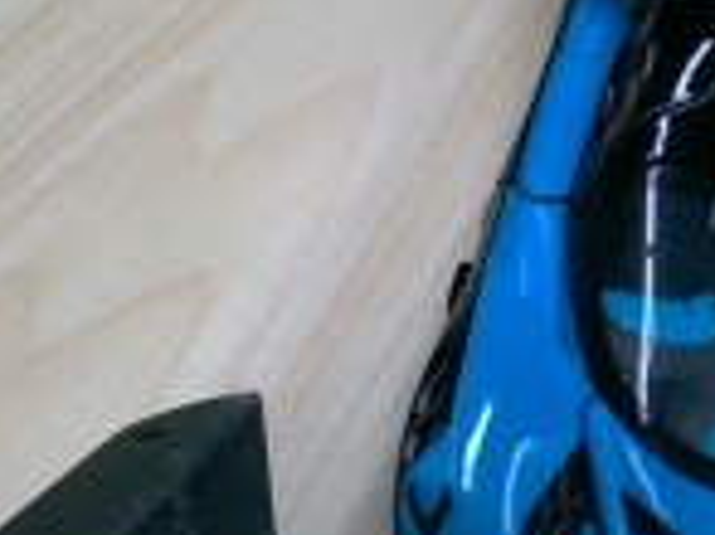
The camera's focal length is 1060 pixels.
- how far away is the spot at (707, 250) from the camera in this shot
Give it in cm.
- 10.9 cm.
- What's the distance from my viewpoint to the spot at (308, 85) (cm)?
- 17.0 cm.
- is the spot at (688, 235) closer than 7 cm to the camera
Reply YES or NO.
- NO.
- So how far away from us is the spot at (702, 445) in this picture (cm)?
- 10.0 cm.
- Checking: how far is the spot at (216, 488) from my camera right now (cm)?
- 8.7 cm.
- Identify the one closer to the camera: the spot at (697, 386) or the spot at (128, 313).
- The spot at (697, 386).
